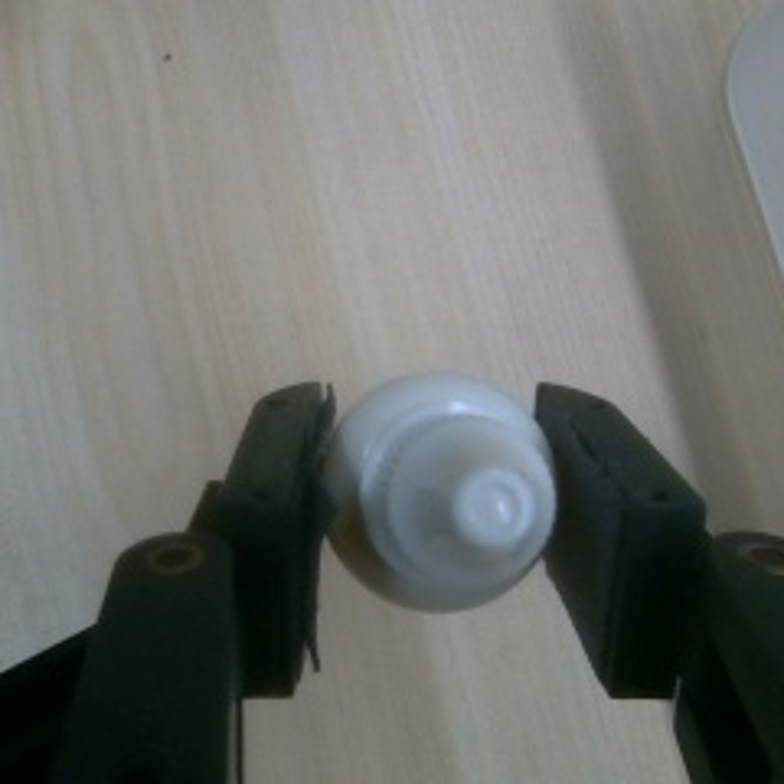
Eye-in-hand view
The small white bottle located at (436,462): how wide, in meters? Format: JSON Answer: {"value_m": 0.026}
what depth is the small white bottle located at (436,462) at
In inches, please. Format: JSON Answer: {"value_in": 3.1}
